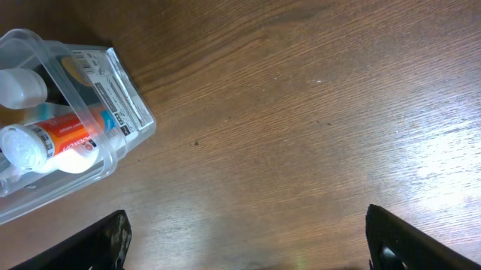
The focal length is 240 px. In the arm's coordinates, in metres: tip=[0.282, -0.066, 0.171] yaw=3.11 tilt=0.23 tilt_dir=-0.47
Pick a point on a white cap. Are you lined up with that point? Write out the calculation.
White cap: pixel (22, 83)
Going straight down, the gripper lands at: (274, 113)
Offset right in the picture ≈ -0.180 m
Offset up in the picture ≈ 0.039 m
Picture right, in the arm's axes = (cos(yaw), sin(yaw)) = (cos(3.11), sin(3.11)) = (-1.000, 0.032)
Picture up, in the arm's axes = (-sin(yaw), cos(yaw)) = (-0.032, -1.000)
Move = offset right · picture right + offset up · picture up = -0.180 · (-1.000, 0.032) + 0.039 · (-0.032, -1.000) = (0.179, -0.045) m
Goal = tip + move = (0.282, -0.066) + (0.179, -0.045) = (0.461, -0.111) m
Distance to move = √(0.179² + (-0.045)²) = 0.185 m
Lined up (within 0.02 m)? 0.185 ≥ 0.02, so no
